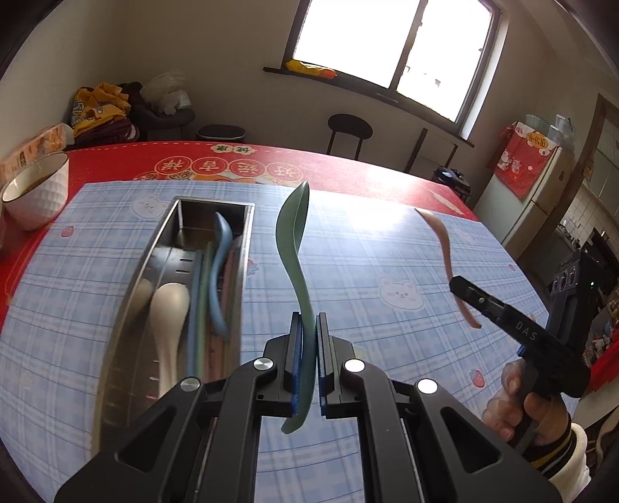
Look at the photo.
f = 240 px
Could you estimate how far the spot at (362, 77) is from the camera?
Roughly 1.092 metres.
Need depth of the spot at (145, 192) from the camera.
0.294 metres or so.
Determine the distance from the spot at (145, 192) to the spot at (110, 264).
Looks like 0.150 metres.
What's the range from the camera to the spot at (491, 358)?
0.227 metres, roughly.
In this picture, how far from the camera is the spot at (110, 264)?
0.194 metres or so.
Work out how far the spot at (137, 203) is from the camera's viewpoint.
It's 0.273 metres away.
Has the spot at (406, 69) got more than 0.7 metres of space between it and the camera? Yes or no?
Yes
What's the distance between the spot at (406, 69) and the spot at (137, 203)?
1.623 metres or so.
